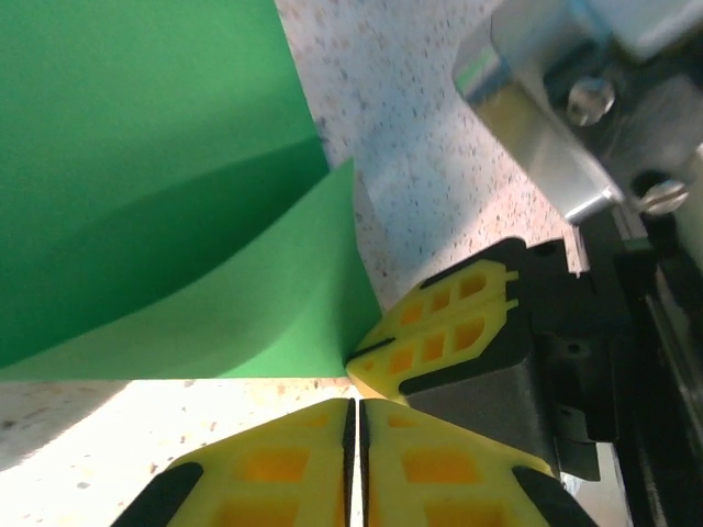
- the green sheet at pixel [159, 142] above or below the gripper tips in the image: above
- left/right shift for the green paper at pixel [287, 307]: 2.1 centimeters to the left
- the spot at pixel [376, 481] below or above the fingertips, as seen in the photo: below
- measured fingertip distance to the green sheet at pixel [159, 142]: 7.7 centimeters
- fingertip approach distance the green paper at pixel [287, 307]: 3.9 centimeters
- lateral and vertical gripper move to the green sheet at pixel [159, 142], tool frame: 4.6 centimeters to the left, then 5.3 centimeters up
